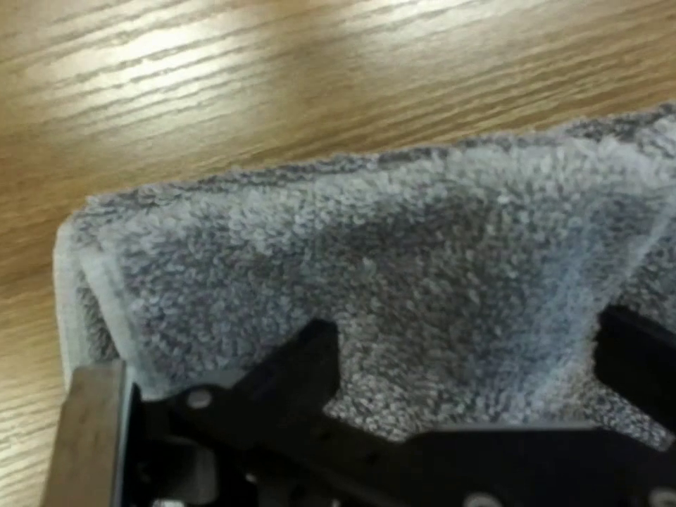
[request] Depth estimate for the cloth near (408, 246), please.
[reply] 16 cm
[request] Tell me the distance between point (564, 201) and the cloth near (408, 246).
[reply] 5 cm
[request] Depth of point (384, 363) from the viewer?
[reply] 17 cm
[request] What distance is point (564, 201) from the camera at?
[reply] 15 cm
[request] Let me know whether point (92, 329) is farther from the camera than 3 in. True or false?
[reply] true
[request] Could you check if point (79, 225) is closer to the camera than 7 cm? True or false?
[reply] false
